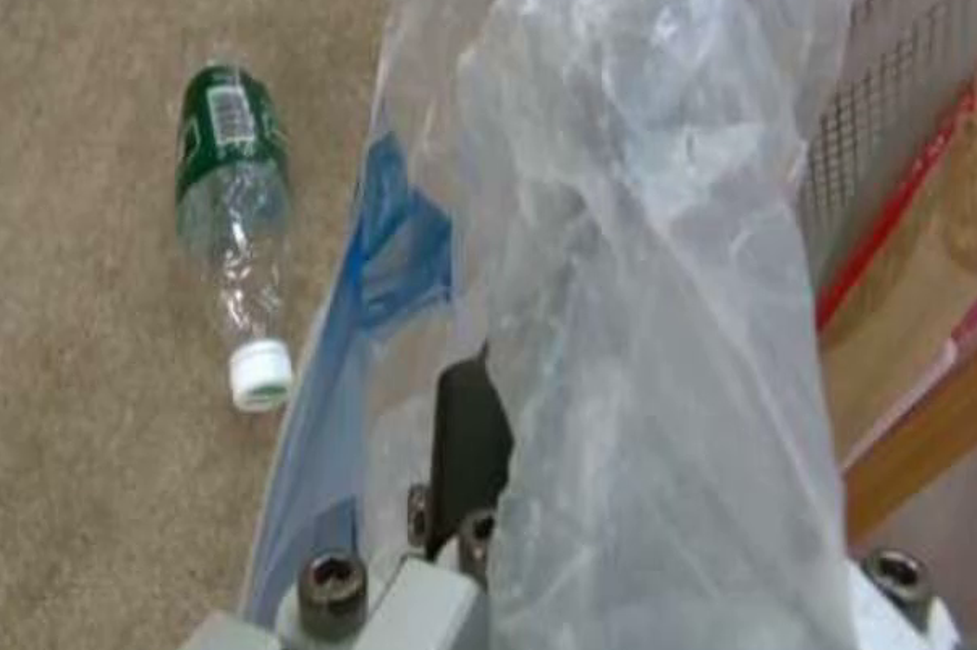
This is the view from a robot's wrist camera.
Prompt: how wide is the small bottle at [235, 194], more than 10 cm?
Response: No

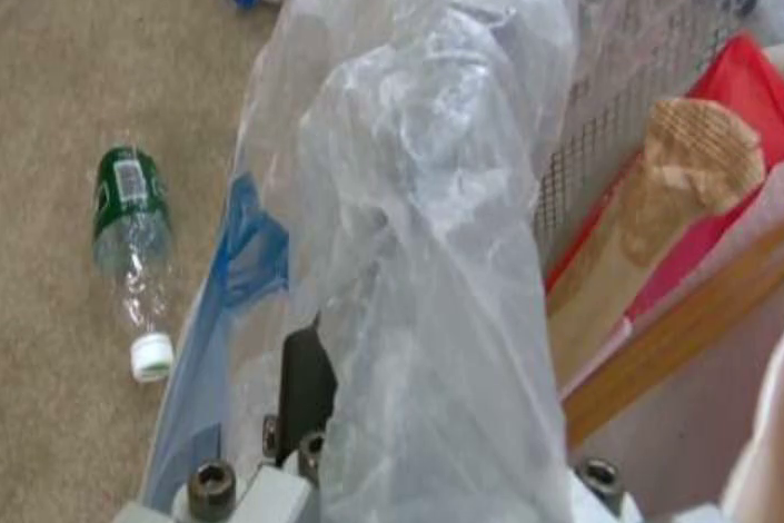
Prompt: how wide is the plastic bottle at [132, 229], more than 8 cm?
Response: No

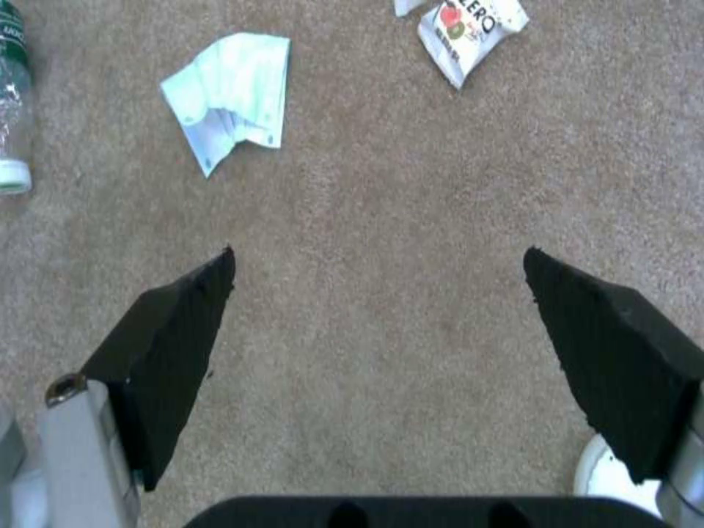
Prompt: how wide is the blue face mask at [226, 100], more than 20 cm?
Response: No

